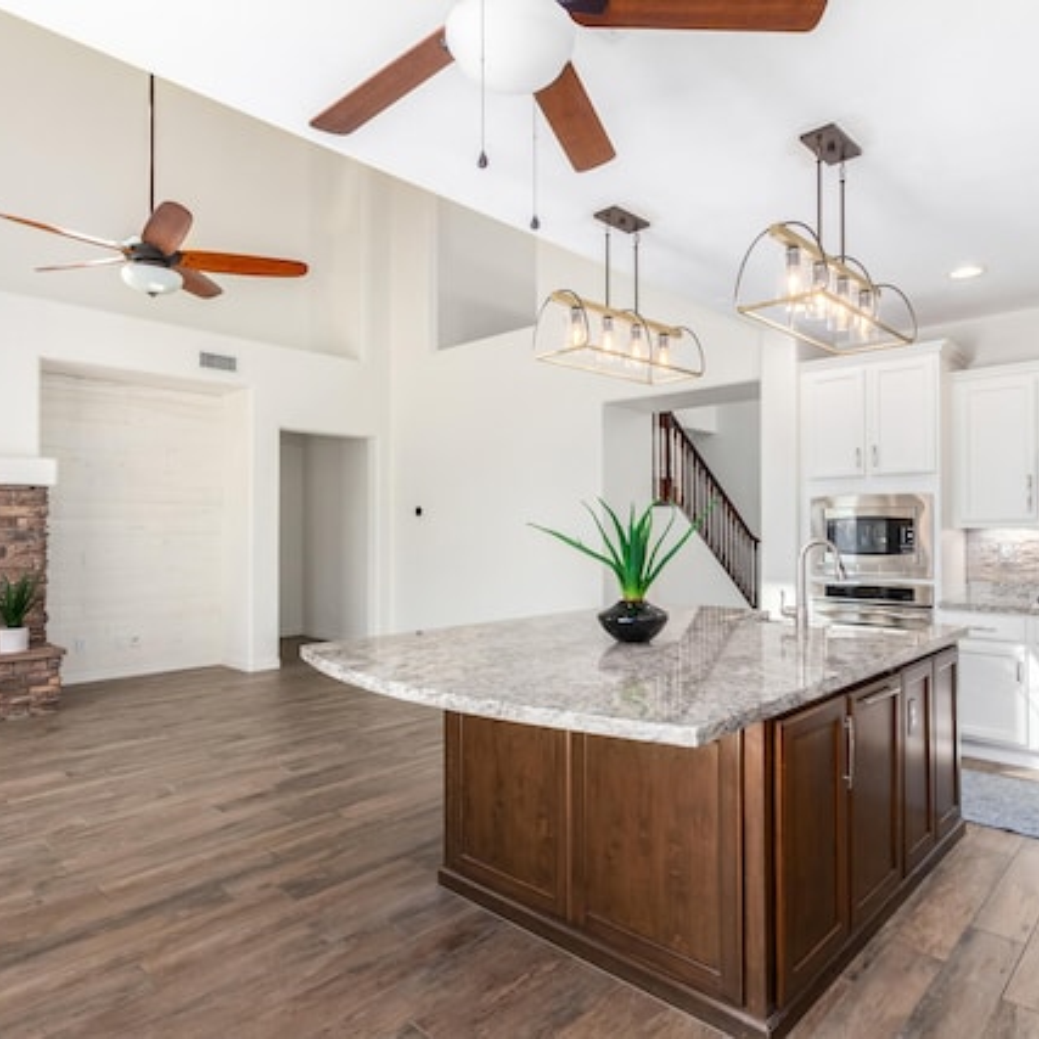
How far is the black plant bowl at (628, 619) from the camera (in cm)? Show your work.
Endpoints: (597, 619), (668, 619)
Actual size ~ 24.8 cm
Apparent size = 668 - 597 = 71 px
Focal length ~ 760 px
Distance from the camera = focal length * actual size / apparent size = 760 * 24.8 / 71 = 265.5 cm
